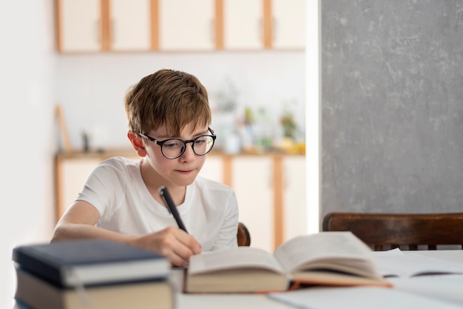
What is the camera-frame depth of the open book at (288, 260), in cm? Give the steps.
Edges: (187, 268), (373, 259)
True size parallel to the image plane: about 31.4 cm
Size in pixels = sqrt((373 - 187)^2 + (268 - 259)^2) = 186 px
Focal length: about 940 px
Depth = focal length * true size / size in pixels = 940 * 31.4 / 186 = 158.7 cm
